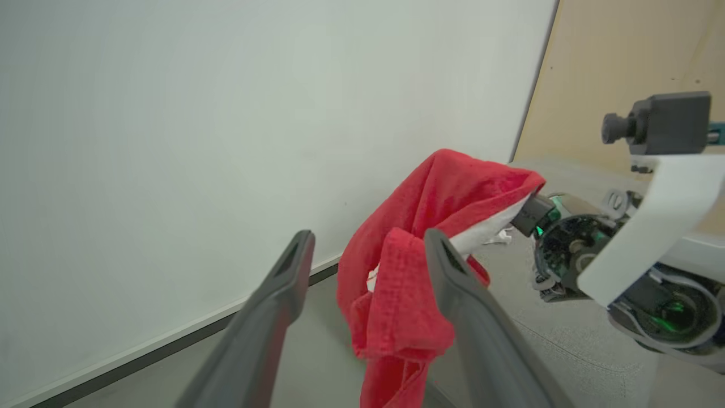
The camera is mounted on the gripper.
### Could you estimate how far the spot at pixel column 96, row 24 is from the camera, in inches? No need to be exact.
Approximately 15 in.

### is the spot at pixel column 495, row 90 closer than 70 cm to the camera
No.

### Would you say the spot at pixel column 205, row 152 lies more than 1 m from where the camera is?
No.

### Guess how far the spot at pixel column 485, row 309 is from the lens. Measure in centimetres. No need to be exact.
Maybe 7 cm.

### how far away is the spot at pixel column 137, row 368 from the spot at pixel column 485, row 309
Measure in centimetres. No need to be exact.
Roughly 83 cm.

